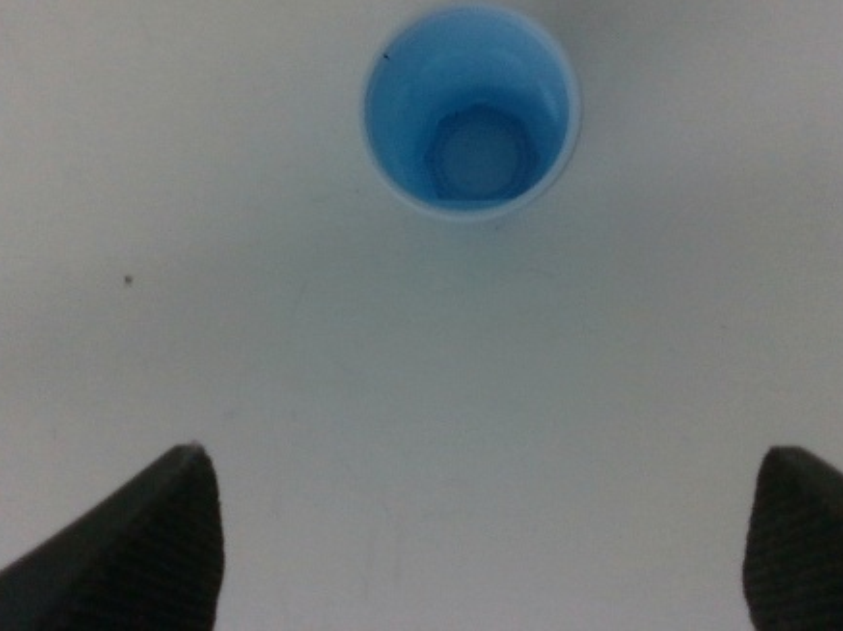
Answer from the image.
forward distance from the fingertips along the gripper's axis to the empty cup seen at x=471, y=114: 250 mm
